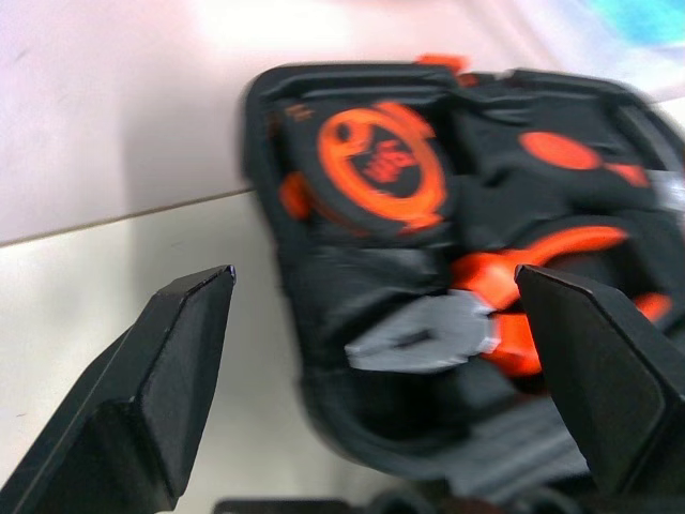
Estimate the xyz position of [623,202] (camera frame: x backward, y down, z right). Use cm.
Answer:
(-16.8, -2.2, 11.3)

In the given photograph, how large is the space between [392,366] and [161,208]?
0.095 metres

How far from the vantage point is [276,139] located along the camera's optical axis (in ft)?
0.456

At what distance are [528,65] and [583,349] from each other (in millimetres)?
251

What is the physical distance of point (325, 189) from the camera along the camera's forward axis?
0.422 ft

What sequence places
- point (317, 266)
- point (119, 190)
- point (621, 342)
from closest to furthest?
point (621, 342) < point (317, 266) < point (119, 190)

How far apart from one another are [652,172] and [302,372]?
0.592 ft

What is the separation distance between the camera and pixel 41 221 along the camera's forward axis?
0.132 m

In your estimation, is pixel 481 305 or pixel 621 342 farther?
pixel 481 305

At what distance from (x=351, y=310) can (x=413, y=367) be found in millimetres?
23

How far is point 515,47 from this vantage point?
0.275 m

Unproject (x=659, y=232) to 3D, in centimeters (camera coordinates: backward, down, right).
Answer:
(-16.5, -1.0, 12.6)

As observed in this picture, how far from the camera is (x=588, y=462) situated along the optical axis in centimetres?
7.5

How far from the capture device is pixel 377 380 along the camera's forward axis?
117 millimetres

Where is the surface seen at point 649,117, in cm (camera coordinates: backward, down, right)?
(-20.3, -6.9, 14.9)

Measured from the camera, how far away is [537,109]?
0.185 m

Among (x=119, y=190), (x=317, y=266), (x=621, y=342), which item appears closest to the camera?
(x=621, y=342)

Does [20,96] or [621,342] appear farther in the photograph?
[20,96]

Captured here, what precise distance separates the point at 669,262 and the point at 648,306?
2.3cm

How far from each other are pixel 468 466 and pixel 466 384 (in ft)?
0.071

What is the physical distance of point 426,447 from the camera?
0.111 meters

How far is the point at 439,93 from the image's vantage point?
169 millimetres
